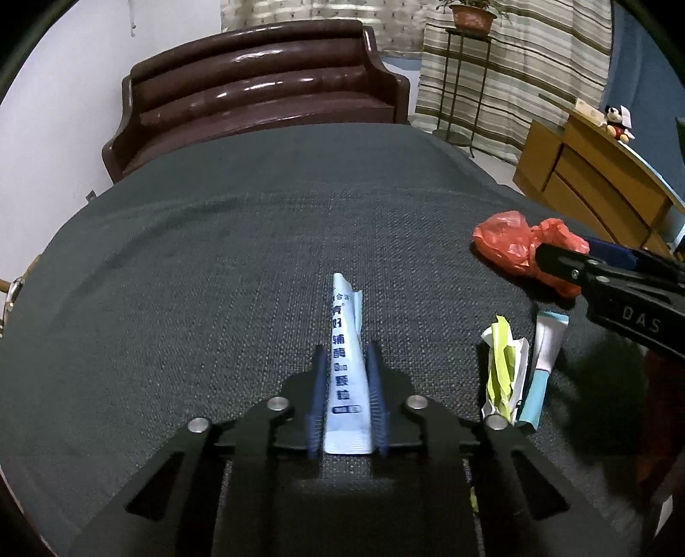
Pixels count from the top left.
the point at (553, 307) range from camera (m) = 0.145
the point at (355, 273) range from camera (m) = 0.160
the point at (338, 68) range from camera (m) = 1.384
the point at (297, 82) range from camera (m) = 1.321
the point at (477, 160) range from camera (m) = 1.532
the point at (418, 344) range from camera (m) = 0.131
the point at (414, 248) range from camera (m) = 0.175
